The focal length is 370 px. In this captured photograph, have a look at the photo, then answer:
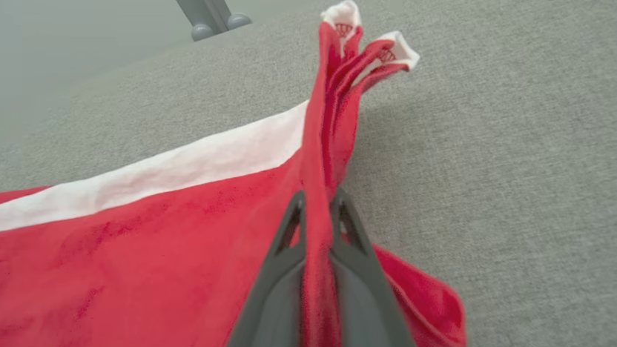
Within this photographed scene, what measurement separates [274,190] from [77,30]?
640 mm

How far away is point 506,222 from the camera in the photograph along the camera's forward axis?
0.485 ft

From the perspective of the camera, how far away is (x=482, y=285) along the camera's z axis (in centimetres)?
13.7

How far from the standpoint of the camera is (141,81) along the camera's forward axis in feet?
1.01

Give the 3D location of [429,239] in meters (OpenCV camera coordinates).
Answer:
(0.050, 0.028, 0.152)

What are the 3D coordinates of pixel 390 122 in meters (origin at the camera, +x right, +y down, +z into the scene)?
(0.043, -0.027, 0.194)

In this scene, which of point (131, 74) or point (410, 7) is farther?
point (131, 74)

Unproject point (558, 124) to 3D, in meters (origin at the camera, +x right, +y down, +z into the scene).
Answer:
(0.115, -0.022, 0.166)

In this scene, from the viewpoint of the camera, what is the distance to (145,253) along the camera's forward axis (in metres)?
0.17

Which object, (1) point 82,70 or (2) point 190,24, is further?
(1) point 82,70

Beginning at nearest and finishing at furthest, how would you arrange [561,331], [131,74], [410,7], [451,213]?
[561,331], [451,213], [410,7], [131,74]

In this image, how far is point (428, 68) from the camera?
21.0cm

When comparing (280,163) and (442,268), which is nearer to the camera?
(442,268)

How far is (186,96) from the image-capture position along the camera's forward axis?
10.46 inches

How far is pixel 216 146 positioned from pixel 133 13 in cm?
53.5

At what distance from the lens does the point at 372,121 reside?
19.8 cm

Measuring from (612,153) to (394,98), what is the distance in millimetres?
101

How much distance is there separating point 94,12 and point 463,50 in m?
0.62

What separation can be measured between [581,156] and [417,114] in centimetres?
7.4

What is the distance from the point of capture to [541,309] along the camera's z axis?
12.8 centimetres

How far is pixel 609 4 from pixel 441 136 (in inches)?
5.31

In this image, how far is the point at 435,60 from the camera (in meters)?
0.21

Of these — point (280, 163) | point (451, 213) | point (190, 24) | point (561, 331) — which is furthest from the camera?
point (190, 24)
